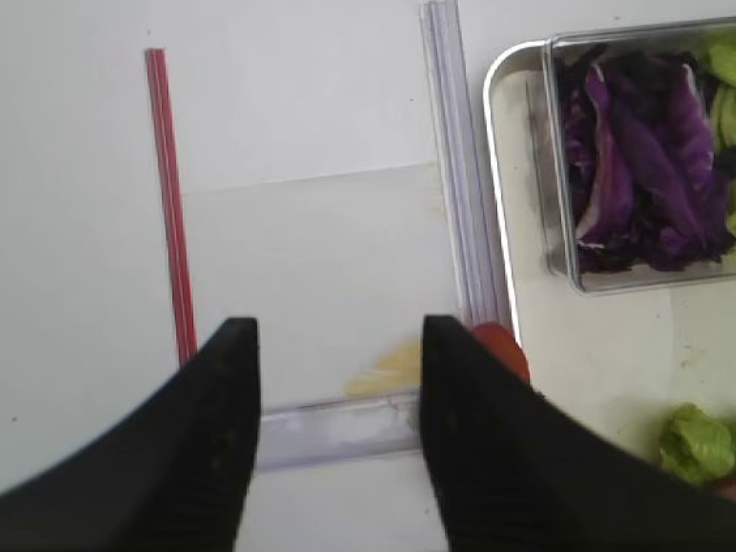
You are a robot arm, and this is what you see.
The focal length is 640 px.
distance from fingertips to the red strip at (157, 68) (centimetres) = 29.3
